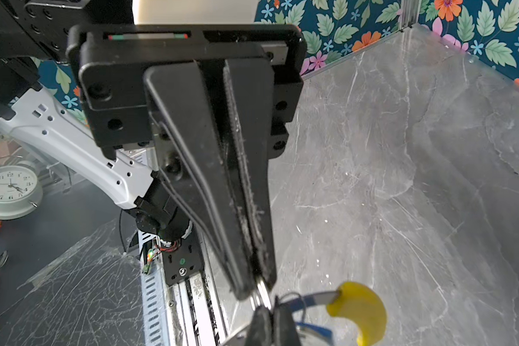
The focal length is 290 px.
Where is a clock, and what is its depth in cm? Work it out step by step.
Pixel: (10, 190)
Opposite edges: (7, 165), (11, 218)
Size in pixels = √((11 − 7)² + (218 − 165)²) = 53 px
Physical size ≈ 11.8 cm
Depth = focal length × physical size / size in pixels = 290 × 11.8 / 53 = 64.6 cm
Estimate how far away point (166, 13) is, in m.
0.116
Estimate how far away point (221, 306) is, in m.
0.478
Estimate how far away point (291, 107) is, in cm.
16.4
